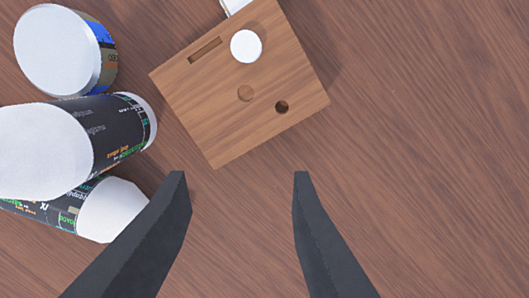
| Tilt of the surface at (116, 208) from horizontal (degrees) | 50° |
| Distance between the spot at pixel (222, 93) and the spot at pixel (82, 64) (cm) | 14 cm |
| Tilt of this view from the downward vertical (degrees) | 17° |
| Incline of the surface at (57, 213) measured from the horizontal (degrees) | 4° |
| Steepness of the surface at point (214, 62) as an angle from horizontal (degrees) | 0° |
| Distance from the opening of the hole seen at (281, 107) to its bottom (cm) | 1 cm |
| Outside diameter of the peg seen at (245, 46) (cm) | 2 cm |
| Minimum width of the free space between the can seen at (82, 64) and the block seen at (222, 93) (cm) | 6 cm |
